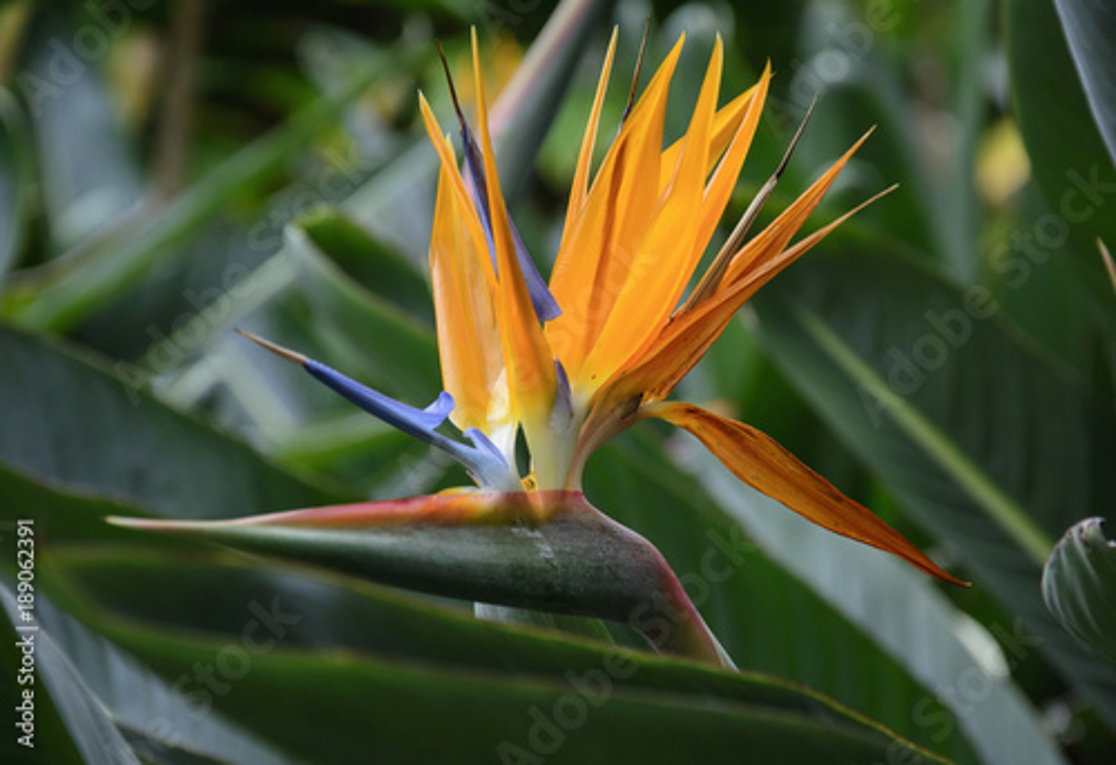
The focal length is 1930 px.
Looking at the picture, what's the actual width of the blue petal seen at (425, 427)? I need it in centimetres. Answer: 1.4
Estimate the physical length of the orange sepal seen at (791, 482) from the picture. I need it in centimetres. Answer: 9.6
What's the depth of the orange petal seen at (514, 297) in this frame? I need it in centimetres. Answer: 50.9
